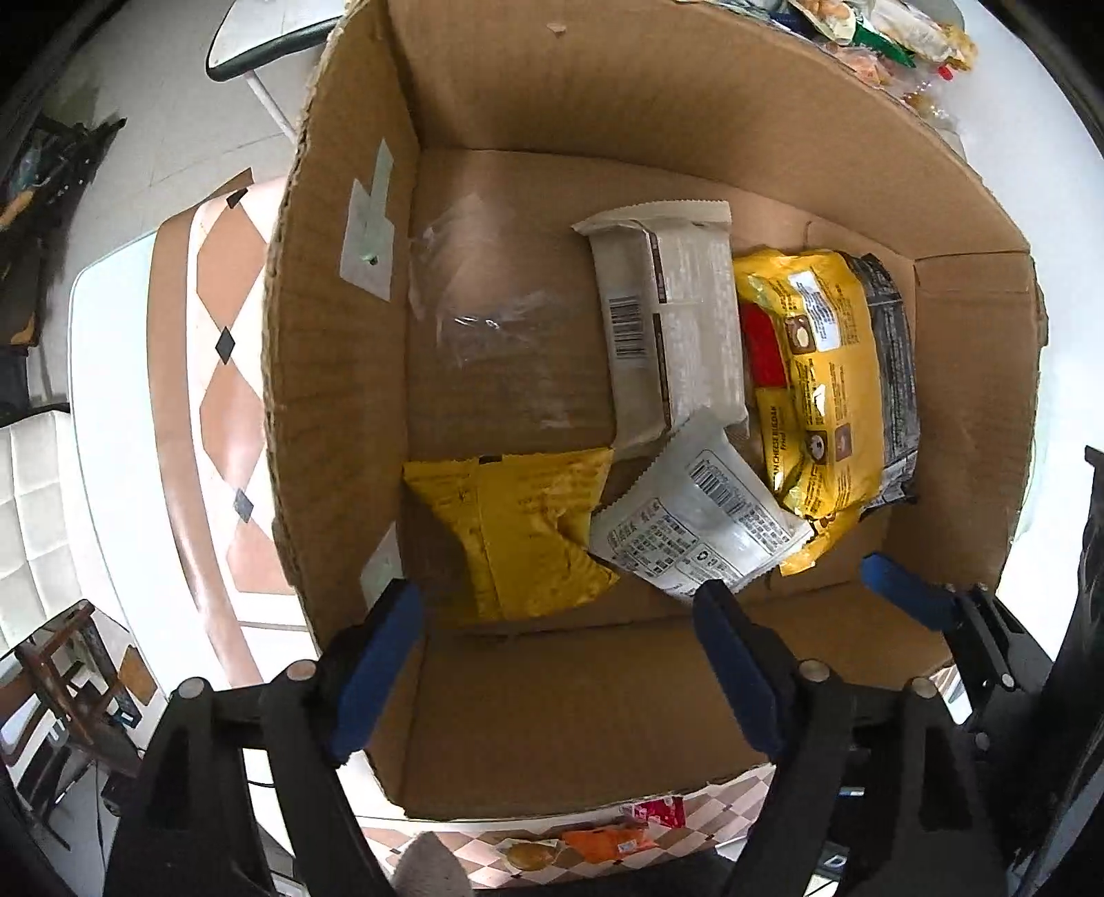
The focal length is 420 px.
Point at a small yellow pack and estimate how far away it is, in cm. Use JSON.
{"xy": [524, 539], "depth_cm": 15.3}
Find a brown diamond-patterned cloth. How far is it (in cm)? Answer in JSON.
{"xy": [213, 386], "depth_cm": 15.4}
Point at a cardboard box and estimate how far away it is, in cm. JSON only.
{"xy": [331, 386], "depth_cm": 9.3}
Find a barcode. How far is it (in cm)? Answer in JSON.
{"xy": [720, 488], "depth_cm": 15.8}
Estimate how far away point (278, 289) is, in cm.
6.3
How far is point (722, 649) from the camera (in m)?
0.089
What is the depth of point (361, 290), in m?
0.105
